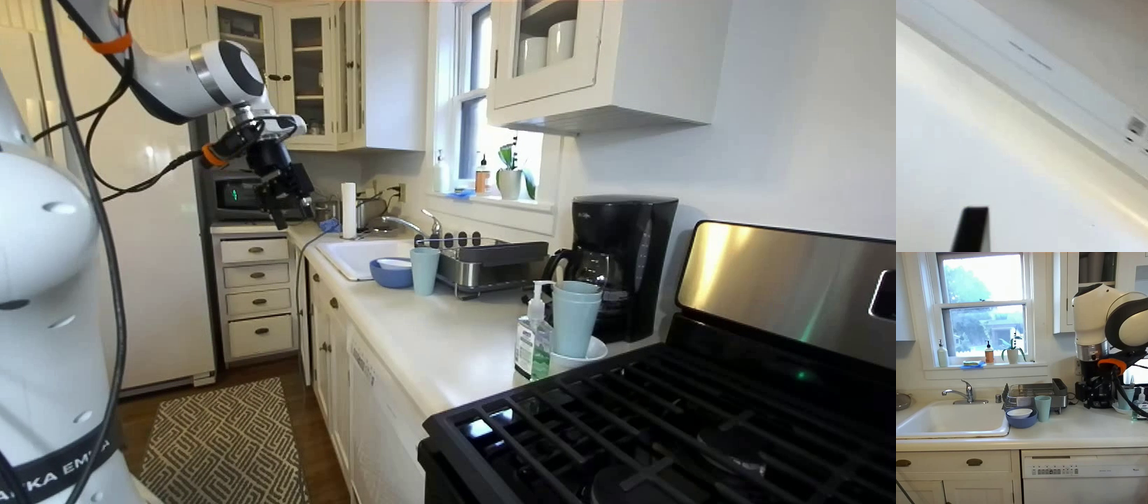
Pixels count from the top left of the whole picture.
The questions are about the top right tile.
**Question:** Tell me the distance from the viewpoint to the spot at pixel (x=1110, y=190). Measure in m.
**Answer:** About 0.438 m

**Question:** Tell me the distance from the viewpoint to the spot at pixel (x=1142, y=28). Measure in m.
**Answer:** About 0.855 m

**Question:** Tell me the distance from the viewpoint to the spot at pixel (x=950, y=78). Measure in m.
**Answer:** About 0.457 m

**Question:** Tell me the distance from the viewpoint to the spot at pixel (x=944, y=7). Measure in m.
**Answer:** About 0.609 m

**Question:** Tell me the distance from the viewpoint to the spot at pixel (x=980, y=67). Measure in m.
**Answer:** About 0.546 m

